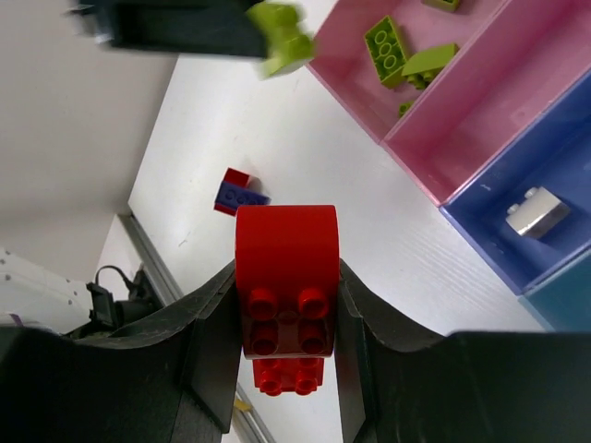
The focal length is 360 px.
What distance is the point at (555, 139) from the camera at? Reply in plain English. Close to 0.253 meters.
Estimate how far the point at (555, 139) lies from the point at (367, 344) in the physical scene. Reply in plain English. About 0.261 meters.
In this picture, how far from the camera is the point at (95, 331)? Reply in plain English. 0.537 meters, roughly.
What depth does the camera see the point at (253, 402) at? Reply in plain English. The depth is 0.467 meters.
So how far away from us is the point at (556, 312) in this picture? Reply in plain English. Maybe 0.231 meters.
Of the point at (60, 113) and the point at (367, 344), which is a longer way from the camera? Reply in plain English. The point at (60, 113) is deeper.
